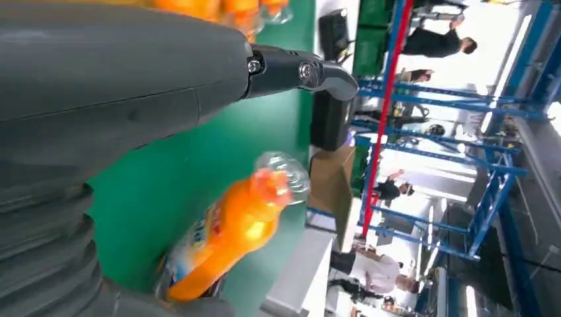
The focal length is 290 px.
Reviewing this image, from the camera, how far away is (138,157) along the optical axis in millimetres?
366

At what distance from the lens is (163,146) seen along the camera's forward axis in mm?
401

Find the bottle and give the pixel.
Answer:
(231,231)

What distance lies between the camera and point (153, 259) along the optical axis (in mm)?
431
